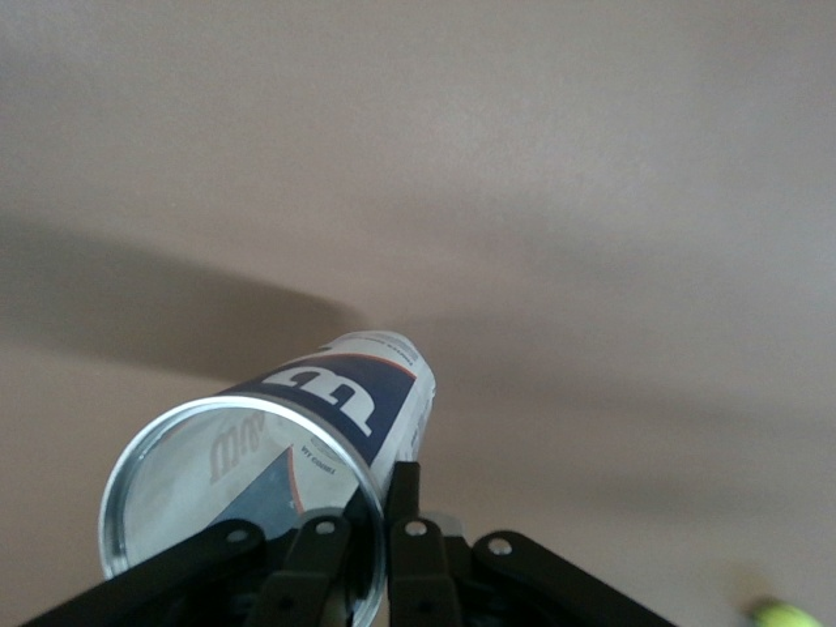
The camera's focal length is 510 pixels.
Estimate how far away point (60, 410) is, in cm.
33.4
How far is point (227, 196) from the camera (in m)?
0.315
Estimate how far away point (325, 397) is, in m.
0.144
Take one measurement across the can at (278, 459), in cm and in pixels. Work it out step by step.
True span ≈ 6.7 cm
Endpoints: (138, 433), (389, 480)
Span in pixels = √((389 - 138)² + (480 - 433)²) = 255 px
